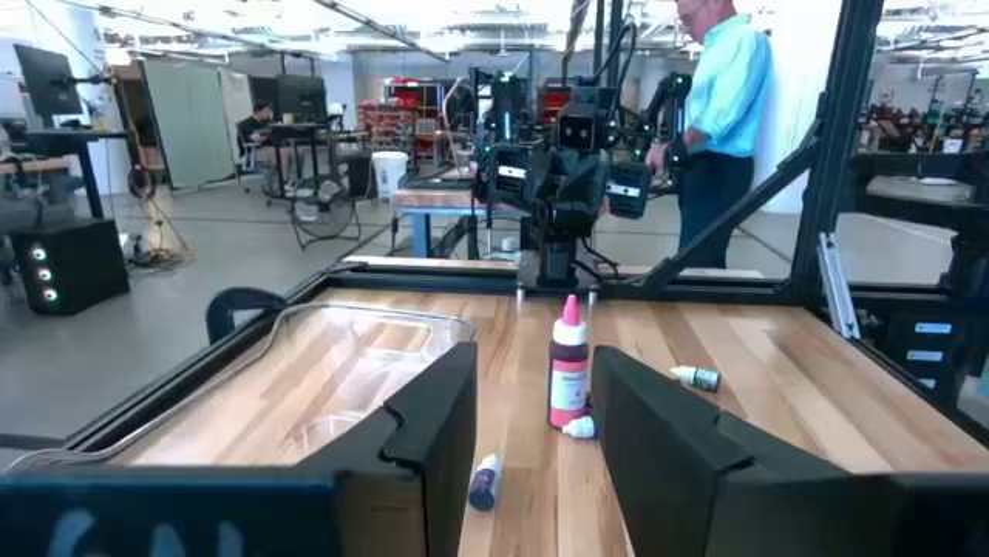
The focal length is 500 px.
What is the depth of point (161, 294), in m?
3.31
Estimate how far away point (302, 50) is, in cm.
462.3
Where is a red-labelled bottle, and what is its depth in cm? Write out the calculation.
Pixel: (567, 347)
Edge pixels: (565, 426), (572, 296)
Span in the image = √((572 - 565)² + (426 - 296)²) = 130 px
Actual span ≈ 11.4 cm
Distance from the camera = focal length · actual span / span in the image = 500 · 11.4 / 130 = 43.8 cm
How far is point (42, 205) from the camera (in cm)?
303.6
